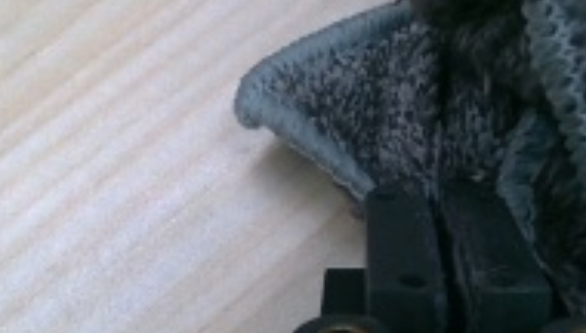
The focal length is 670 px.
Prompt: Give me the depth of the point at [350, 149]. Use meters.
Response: 0.099

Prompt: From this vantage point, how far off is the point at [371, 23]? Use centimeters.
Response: 9.8

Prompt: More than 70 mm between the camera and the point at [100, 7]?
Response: yes

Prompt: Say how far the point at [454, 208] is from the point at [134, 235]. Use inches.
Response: 2.3

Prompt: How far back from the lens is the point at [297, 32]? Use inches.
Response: 5.4

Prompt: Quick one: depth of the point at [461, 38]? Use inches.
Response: 3.6

